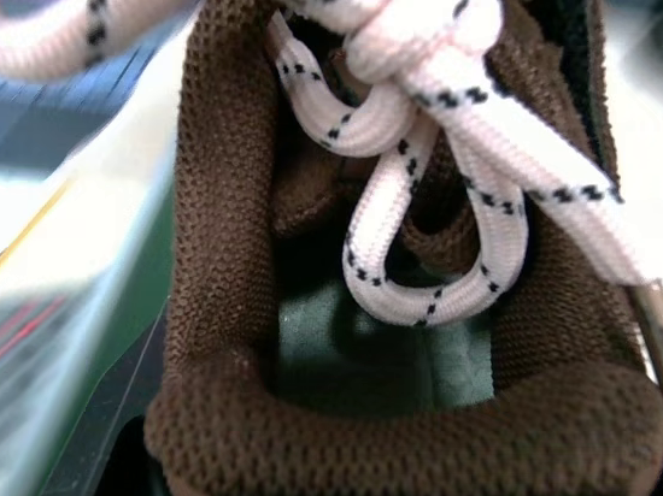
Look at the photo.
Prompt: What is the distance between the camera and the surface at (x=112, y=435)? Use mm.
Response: Close to 59 mm.

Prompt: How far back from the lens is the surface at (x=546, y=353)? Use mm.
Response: Estimated at 62 mm.

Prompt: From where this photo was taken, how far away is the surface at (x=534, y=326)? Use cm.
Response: It's about 6 cm away.

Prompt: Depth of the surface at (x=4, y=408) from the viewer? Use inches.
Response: Approximately 5 in.

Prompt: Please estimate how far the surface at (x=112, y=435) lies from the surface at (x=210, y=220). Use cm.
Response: Around 3 cm.

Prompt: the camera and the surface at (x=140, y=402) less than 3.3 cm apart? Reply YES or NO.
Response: NO.

